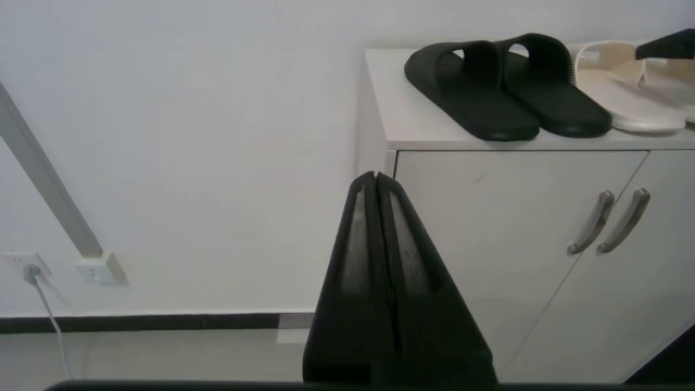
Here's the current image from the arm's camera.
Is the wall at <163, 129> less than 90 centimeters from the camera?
Yes
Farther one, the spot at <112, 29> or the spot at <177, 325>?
spot at <177, 325>
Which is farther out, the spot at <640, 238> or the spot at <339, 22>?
spot at <339, 22>
